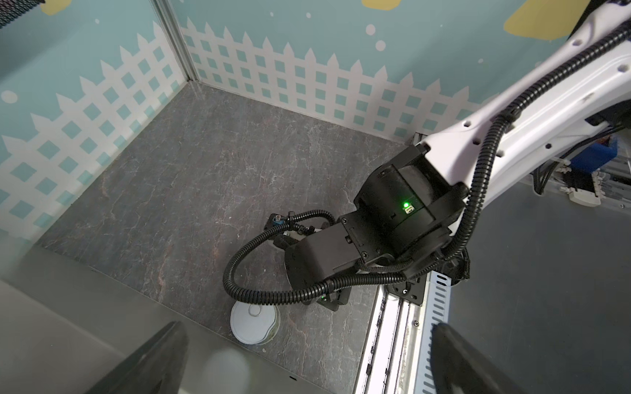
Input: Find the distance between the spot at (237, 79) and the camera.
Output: About 30.0 in.
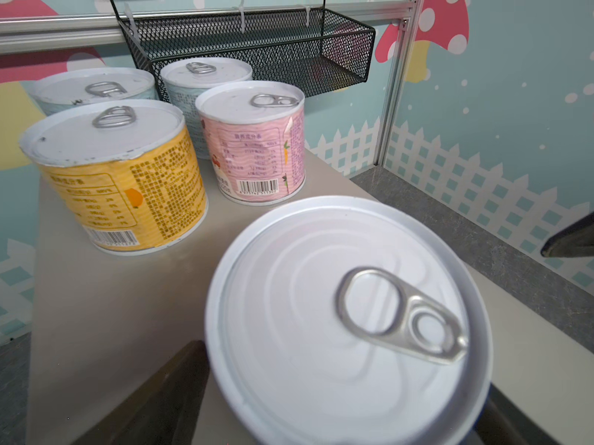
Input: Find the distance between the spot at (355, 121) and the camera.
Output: About 29.9 in.
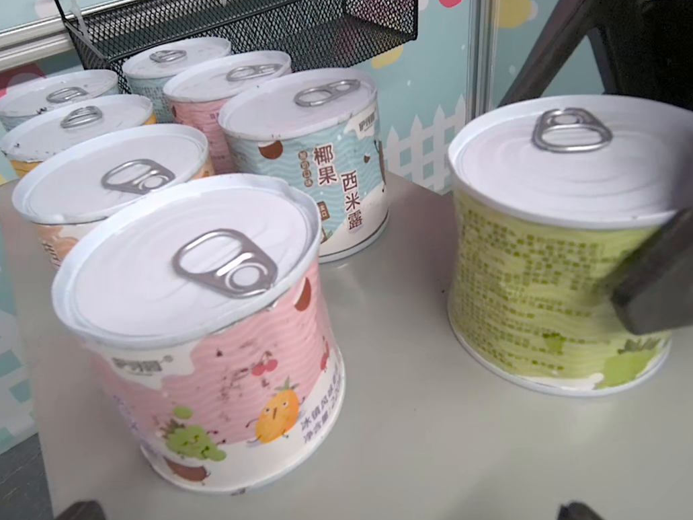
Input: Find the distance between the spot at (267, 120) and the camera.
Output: About 7.8 in.
